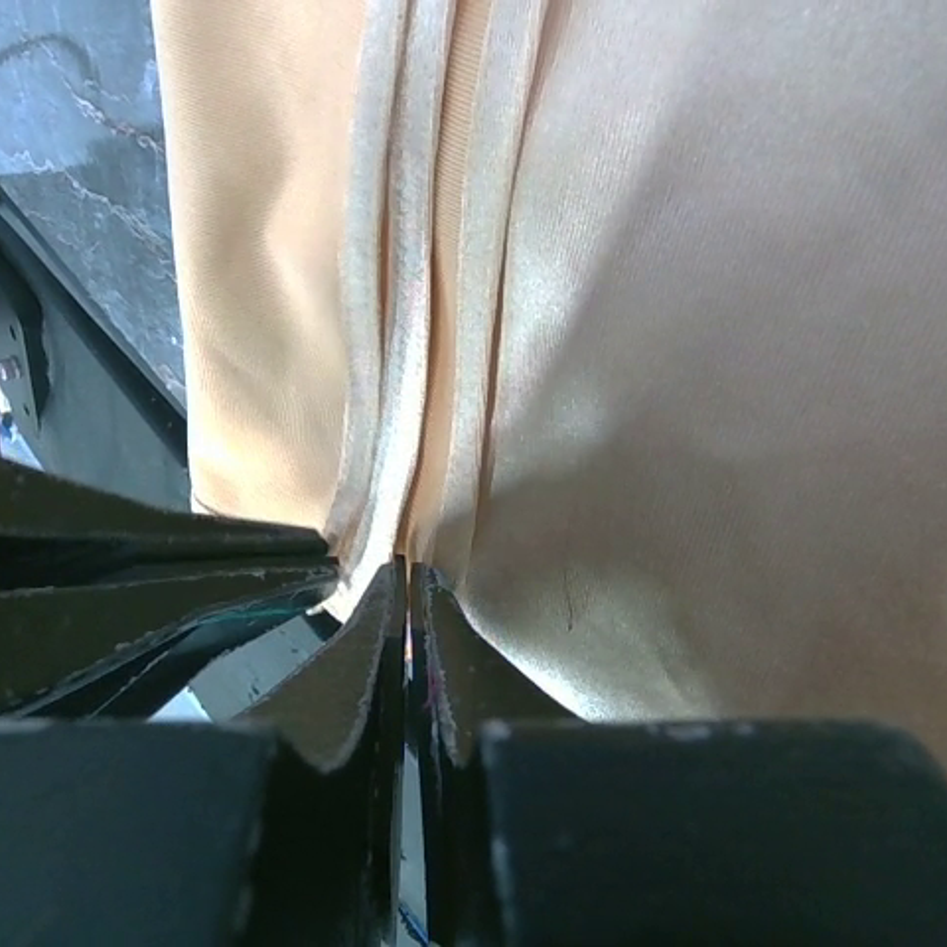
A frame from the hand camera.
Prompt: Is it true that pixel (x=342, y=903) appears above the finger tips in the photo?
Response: No.

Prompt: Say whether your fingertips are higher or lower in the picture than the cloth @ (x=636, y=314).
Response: The fingertips are lower in the picture.

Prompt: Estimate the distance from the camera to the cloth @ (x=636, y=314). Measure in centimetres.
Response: It's 9.2 centimeters away.

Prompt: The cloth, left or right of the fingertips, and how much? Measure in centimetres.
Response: From here, 2.8 centimeters right.

